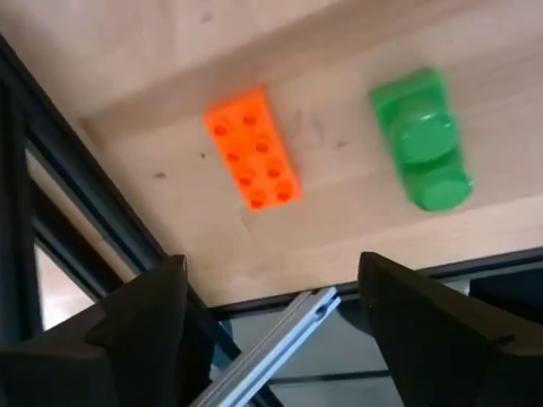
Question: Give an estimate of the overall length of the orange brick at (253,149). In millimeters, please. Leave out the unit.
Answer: 67

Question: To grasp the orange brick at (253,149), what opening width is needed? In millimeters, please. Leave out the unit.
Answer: 35

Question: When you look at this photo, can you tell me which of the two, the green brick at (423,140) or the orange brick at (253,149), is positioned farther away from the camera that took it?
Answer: orange brick

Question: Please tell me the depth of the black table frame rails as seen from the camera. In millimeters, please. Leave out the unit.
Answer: 176

